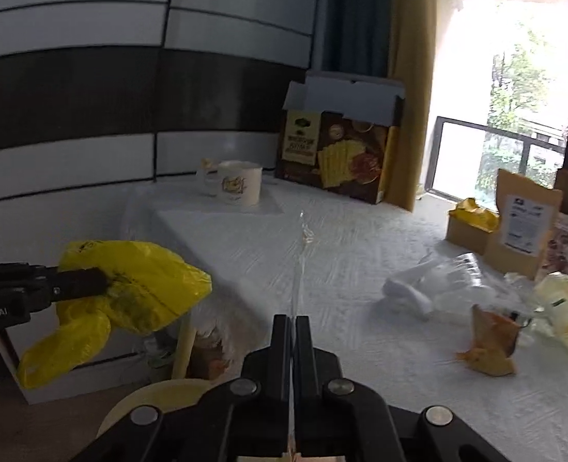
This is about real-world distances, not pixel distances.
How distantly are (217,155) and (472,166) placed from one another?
203.3cm

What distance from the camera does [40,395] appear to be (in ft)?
2.491

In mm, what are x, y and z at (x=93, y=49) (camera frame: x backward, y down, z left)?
(-593, -457, 478)

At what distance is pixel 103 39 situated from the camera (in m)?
0.597

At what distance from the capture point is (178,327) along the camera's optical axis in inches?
31.95

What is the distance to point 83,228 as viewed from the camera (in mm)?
740

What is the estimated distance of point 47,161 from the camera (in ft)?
2.048

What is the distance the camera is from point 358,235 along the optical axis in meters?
0.593

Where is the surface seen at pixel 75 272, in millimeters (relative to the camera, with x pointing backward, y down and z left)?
(-183, 28, 144)

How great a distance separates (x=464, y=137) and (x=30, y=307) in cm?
261.6

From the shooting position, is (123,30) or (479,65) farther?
(479,65)

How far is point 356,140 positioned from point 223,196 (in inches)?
15.04

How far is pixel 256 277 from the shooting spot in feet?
1.333

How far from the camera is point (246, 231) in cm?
54.7

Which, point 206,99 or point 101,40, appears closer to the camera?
point 101,40

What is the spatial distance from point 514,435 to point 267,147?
3.319 ft

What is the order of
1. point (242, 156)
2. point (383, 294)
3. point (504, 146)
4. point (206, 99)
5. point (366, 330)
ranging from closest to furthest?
1. point (366, 330)
2. point (383, 294)
3. point (206, 99)
4. point (242, 156)
5. point (504, 146)

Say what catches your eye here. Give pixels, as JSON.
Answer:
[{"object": "yellow bin", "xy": [160, 403]}]
